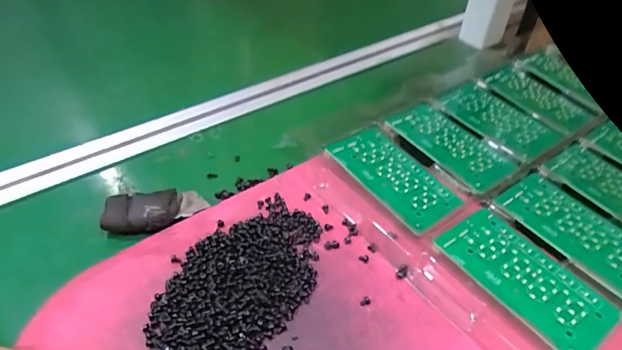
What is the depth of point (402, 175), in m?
0.35
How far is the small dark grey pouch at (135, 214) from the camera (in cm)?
32.4
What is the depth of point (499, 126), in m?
0.42
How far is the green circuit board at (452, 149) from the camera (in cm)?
38.0
